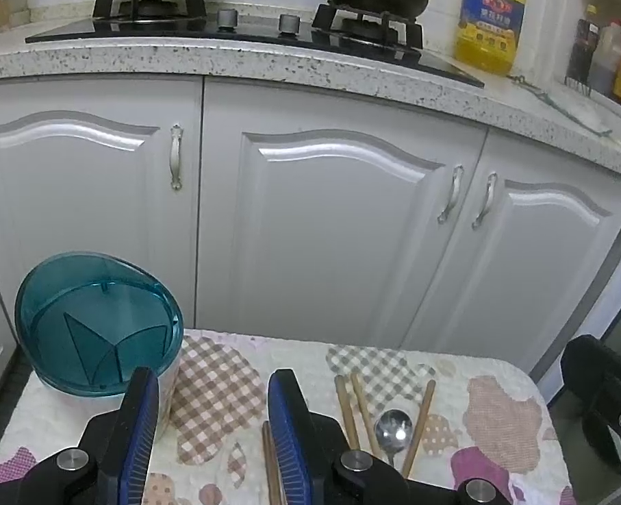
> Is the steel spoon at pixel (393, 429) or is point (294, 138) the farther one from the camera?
Probably point (294, 138).
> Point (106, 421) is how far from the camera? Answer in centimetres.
It's roughly 8.4 cm from the lens.
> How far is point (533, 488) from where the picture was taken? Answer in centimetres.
I'd say 35.0 cm.
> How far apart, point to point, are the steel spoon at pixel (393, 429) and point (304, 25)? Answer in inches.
They're about 33.0 in apart.
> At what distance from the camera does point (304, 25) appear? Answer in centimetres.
That's 86.2 cm.
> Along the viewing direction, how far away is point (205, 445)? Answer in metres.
Roughly 0.333 m.
